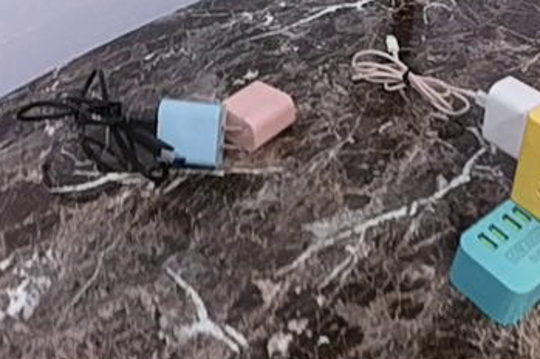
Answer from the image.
**please estimate depth for the blue adapter @ (511, 259)**
0.262 m.

**The pink adapter @ (260, 109) — how wide is it in reality?**
0.050 m.

